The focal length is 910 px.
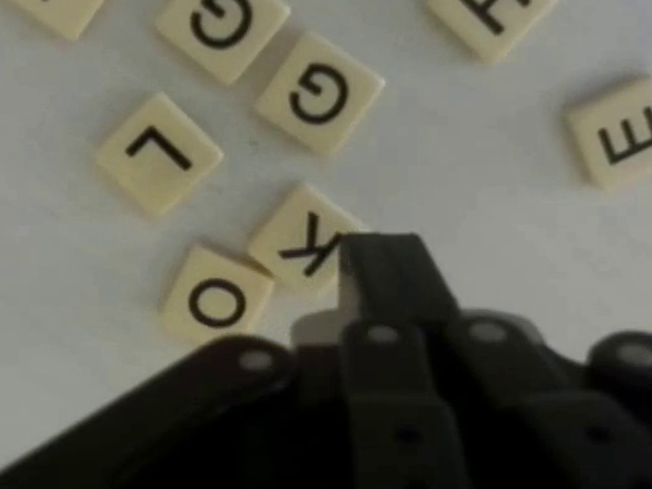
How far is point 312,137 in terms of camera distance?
0.18m

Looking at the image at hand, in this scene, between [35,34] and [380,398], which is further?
[35,34]

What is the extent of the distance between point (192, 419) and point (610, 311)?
12.4 centimetres

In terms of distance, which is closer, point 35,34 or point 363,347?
point 363,347

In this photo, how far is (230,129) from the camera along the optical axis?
177 mm

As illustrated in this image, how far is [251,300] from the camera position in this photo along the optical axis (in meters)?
0.19

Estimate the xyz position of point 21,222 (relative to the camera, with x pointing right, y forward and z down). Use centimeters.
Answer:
(-6.1, 17.8, -0.4)

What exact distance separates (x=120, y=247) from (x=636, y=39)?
0.11 m

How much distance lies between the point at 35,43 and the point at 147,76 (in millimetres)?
22

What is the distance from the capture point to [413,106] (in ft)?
0.59

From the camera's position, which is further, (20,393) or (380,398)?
(20,393)

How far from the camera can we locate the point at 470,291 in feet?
0.65

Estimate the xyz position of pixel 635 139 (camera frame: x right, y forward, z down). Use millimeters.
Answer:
(60, 187, -21)

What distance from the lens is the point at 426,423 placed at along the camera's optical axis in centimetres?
10.3

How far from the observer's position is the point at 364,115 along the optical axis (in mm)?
180

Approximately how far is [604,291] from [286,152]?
0.248ft

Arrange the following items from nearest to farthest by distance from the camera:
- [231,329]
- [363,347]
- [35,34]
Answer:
[363,347], [35,34], [231,329]

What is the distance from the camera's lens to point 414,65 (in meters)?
0.18

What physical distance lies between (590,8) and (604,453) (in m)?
0.11

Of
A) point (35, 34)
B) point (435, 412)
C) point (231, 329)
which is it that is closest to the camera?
point (435, 412)

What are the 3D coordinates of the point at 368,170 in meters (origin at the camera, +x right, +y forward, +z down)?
(0.008, 0.185, -0.015)

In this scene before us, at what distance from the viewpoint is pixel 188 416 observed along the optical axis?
108 mm
